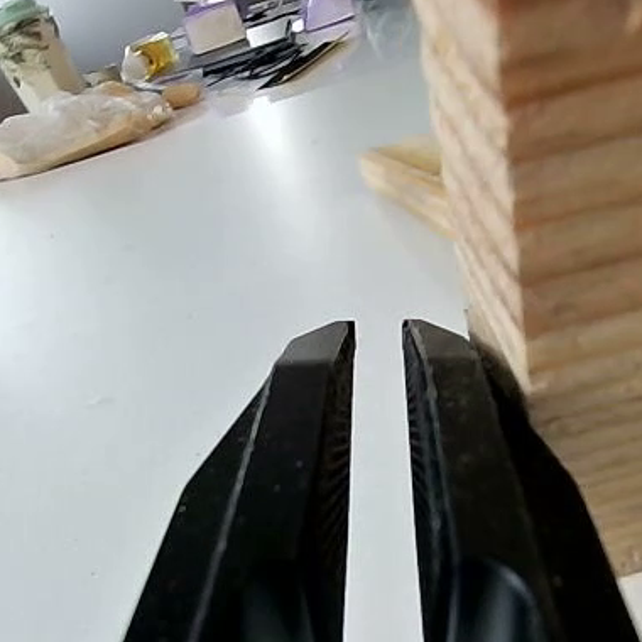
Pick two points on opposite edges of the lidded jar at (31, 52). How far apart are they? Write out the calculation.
Real span ~ 7.5 cm
Endpoints: (0, 68), (60, 39)
Span in the image = sqrt((60 - 0)**2 + (68 - 39)**2) = 67 px
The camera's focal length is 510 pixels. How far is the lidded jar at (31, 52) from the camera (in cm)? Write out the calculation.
Depth = focal length * real span / span in the image = 510 * 7.5 / 67 = 57.1 cm
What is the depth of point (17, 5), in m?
0.586
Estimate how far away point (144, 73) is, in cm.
80.7
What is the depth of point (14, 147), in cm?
51.2
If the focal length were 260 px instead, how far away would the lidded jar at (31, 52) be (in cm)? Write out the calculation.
Depth = focal length * real span / span in the image = 260 * 7.5 / 67 = 29.1 cm
